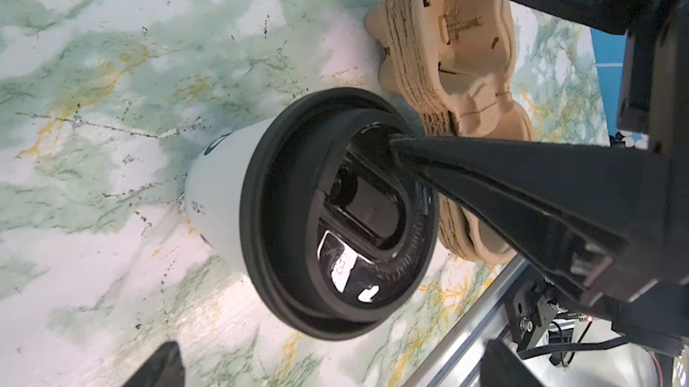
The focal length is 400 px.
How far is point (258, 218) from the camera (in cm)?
13.8
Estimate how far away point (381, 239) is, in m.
0.15
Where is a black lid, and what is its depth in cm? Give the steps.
Location: (339, 219)
Opposite edges: (291, 104), (376, 324)
Size in pixels = √((376 − 291)² + (324 − 104)²) = 236 px
Real size ≈ 8.3 cm
Depth = focal length × real size / size in pixels = 400 × 8.3 / 236 = 14.1 cm
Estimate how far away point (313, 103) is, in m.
0.15
